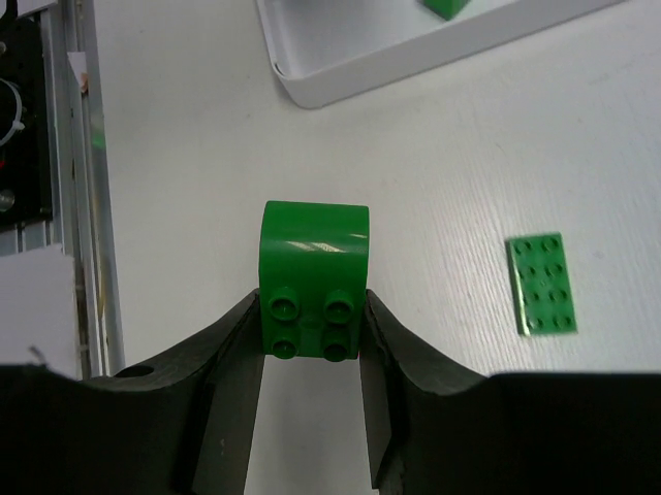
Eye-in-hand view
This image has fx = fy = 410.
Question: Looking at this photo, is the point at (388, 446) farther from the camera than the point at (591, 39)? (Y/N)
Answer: N

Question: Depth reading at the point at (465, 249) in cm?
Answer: The depth is 27.5 cm.

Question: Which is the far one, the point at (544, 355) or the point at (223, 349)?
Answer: The more distant is the point at (544, 355).

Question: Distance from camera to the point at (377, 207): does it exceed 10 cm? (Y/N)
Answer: Y

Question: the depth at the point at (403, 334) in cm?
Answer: About 10.0 cm.

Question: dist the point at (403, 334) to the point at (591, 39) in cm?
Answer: Estimated: 29.3 cm.

